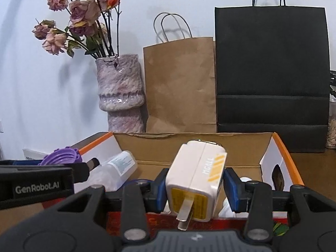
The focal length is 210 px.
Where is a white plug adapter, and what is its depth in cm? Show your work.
Pixel: (197, 178)
Opposite edges: (165, 178), (219, 191)
Span in the image = sqrt((219 - 165)^2 + (191 - 178)^2) = 56 px
Physical span ≈ 3.1 cm
Depth = focal length * physical span / span in the image = 210 * 3.1 / 56 = 11.6 cm
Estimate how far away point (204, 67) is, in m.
0.505
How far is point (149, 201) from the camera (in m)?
0.090
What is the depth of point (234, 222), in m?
0.162
